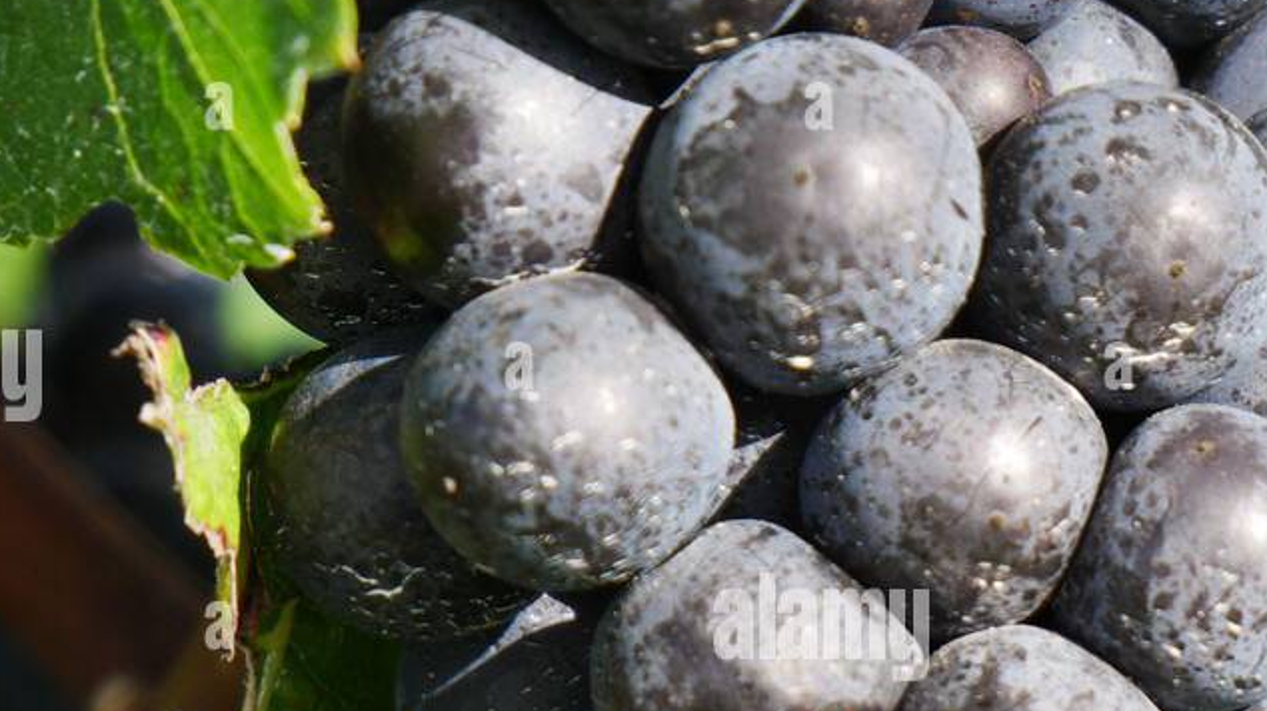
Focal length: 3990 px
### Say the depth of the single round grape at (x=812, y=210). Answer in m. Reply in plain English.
The distance from the camera to the single round grape at (x=812, y=210) is 0.154 meters.

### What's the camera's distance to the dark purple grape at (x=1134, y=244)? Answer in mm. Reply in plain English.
The dark purple grape at (x=1134, y=244) appears at a camera distance of 158 millimeters.

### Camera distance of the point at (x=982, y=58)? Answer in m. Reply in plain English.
From where the picture was taken, the point at (x=982, y=58) is about 0.165 meters away.

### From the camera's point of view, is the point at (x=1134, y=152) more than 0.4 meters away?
No.

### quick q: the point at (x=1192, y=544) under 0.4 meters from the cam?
Yes.

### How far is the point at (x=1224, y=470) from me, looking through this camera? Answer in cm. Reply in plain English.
In this image, the depth of the point at (x=1224, y=470) is roughly 16.0 centimeters.

